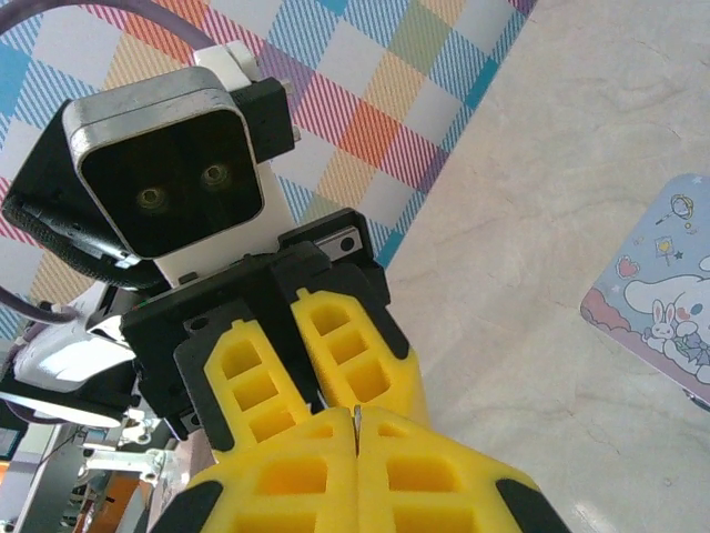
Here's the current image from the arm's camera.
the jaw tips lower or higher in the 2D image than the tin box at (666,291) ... lower
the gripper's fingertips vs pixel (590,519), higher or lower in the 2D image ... higher
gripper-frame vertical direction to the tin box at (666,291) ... down
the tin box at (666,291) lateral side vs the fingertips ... right
